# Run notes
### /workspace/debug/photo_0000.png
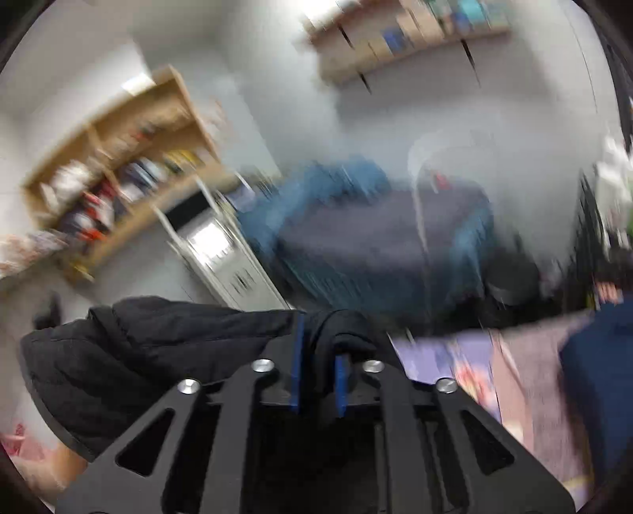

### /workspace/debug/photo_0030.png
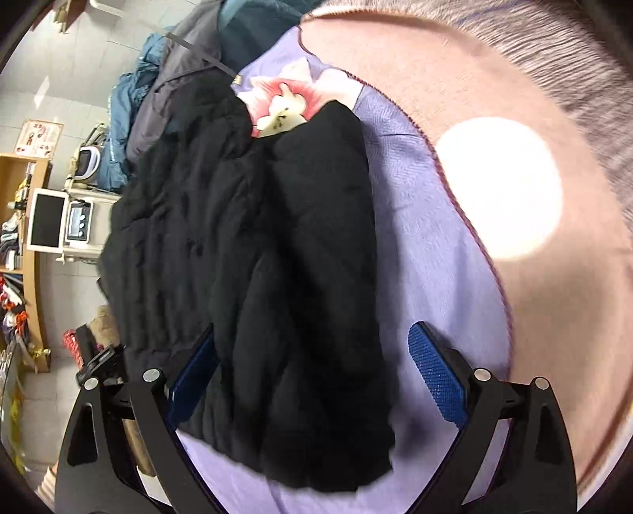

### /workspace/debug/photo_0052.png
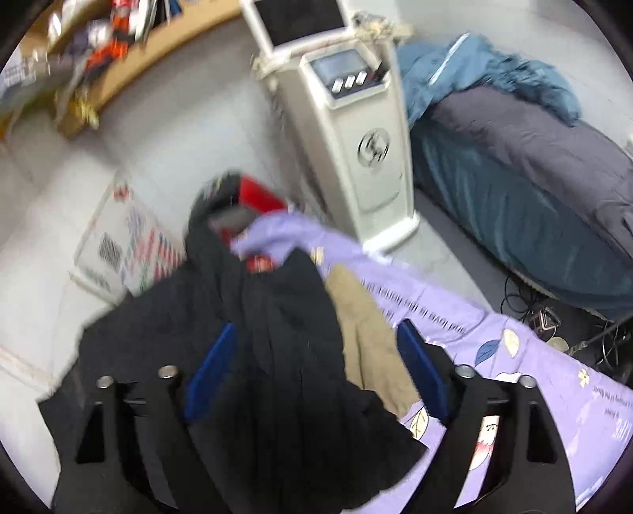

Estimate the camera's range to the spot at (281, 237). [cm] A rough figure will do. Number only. 55
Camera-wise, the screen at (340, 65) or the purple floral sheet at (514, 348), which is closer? purple floral sheet
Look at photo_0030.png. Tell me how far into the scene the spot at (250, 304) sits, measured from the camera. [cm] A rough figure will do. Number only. 9
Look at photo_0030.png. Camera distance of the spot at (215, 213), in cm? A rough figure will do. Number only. 11
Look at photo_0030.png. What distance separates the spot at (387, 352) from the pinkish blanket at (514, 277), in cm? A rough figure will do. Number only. 8
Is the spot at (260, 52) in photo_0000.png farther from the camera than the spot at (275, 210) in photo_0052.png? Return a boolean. True
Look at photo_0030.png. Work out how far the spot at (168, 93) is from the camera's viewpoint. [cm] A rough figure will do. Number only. 48
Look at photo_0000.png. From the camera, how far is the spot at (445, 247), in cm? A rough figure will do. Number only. 78
